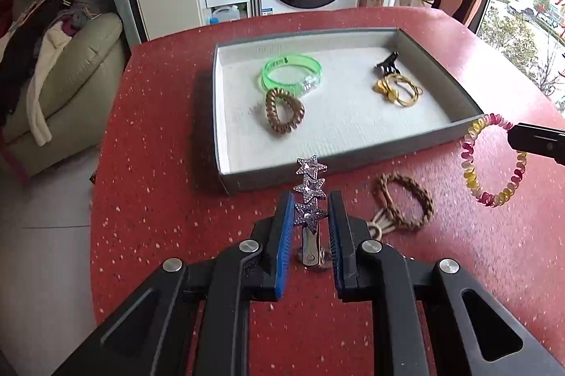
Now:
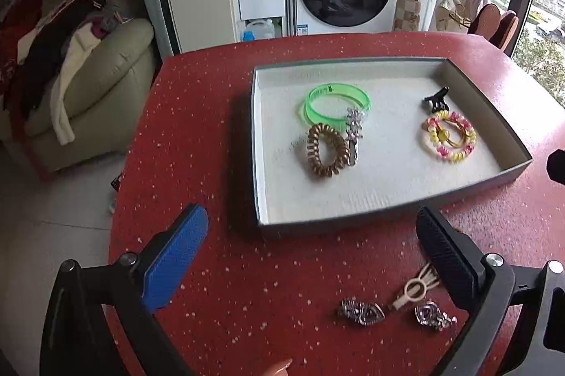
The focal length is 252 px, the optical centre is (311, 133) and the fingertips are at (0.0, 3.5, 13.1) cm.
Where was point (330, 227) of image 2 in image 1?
[286, 176]
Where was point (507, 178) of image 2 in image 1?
[459, 132]
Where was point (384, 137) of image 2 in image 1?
[337, 98]
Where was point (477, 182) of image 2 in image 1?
[426, 132]
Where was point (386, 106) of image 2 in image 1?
[340, 72]
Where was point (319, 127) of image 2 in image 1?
[275, 91]
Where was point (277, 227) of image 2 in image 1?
[236, 176]
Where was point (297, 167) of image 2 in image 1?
[256, 126]
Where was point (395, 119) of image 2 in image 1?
[348, 83]
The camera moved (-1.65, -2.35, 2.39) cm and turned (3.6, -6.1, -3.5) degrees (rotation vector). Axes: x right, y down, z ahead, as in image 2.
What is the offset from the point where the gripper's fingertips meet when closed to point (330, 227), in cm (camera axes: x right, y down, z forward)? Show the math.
In image 1: (286, 176)
Lens distortion: too large to triangulate
Depth: about 17.7 cm
Right of the camera: about 1.4 cm
Down from the camera: about 7.0 cm
Offset = (right, down, depth) - fingertips = (1.4, 7.0, 17.7) - (0.0, 3.5, 13.1) = (1.4, 3.5, 4.6) cm
Is that point where the fingertips would close? no
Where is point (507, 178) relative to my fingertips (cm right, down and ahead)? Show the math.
In image 1: (459, 132)
Lens distortion: too large to triangulate
Depth: about 20.4 cm
Right of the camera: about 20.7 cm
Down from the camera: about 4.8 cm
Offset = (right, down, depth) - fingertips = (20.7, 4.8, 20.4) - (0.0, 3.5, 13.1) = (20.7, 1.3, 7.3) cm
Is that point where the fingertips would close? no
